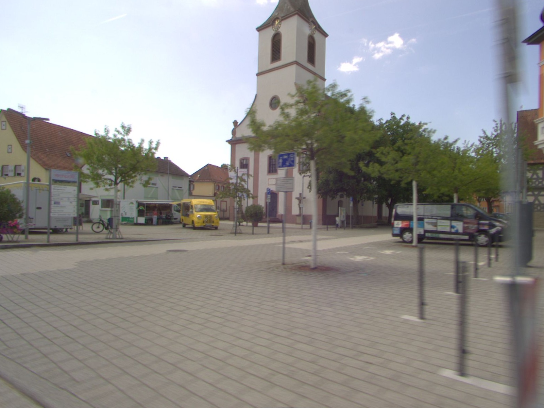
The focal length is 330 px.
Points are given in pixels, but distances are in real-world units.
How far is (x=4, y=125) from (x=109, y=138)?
37.1m

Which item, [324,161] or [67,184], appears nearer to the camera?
[324,161]

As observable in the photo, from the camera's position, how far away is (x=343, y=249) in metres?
14.3

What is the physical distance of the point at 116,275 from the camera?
8.00m

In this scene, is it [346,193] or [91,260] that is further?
[346,193]

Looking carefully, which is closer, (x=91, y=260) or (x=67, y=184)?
(x=91, y=260)

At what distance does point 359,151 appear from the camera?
875cm

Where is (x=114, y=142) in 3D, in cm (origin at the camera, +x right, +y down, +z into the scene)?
(-688, -257, 1498)

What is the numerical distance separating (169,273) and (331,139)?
4.99 m

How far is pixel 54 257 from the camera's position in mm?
10676

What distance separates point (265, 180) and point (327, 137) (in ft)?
123

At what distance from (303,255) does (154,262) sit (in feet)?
16.9

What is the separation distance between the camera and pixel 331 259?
11010mm

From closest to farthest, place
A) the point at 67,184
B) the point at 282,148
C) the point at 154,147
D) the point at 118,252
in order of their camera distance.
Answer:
the point at 282,148, the point at 118,252, the point at 67,184, the point at 154,147

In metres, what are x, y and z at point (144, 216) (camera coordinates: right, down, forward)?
(-13.02, 1.21, 34.77)

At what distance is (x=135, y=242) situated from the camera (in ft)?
51.0

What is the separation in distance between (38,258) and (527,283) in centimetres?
1305

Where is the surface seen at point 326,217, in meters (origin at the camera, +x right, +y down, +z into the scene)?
(6.56, 1.55, 39.58)

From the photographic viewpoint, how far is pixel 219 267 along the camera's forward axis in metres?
9.24

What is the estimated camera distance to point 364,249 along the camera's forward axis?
14.6 m

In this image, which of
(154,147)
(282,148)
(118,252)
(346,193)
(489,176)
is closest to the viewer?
(282,148)

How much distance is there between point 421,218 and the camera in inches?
636

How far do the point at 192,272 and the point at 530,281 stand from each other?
791cm
